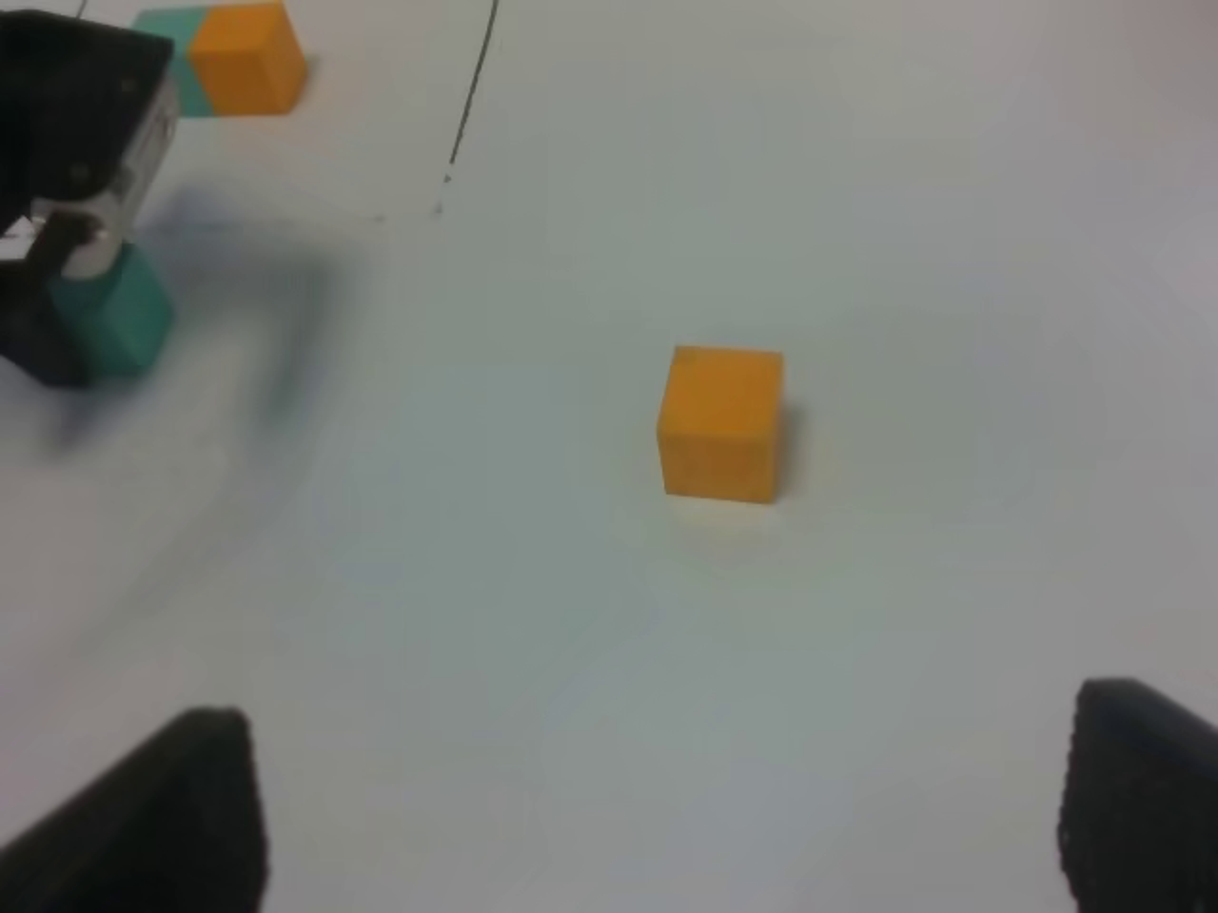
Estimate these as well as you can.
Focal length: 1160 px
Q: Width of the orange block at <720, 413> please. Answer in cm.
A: 4.1 centimeters
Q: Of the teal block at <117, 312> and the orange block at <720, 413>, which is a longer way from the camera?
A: the teal block
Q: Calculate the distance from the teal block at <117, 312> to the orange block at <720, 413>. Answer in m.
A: 0.254 meters
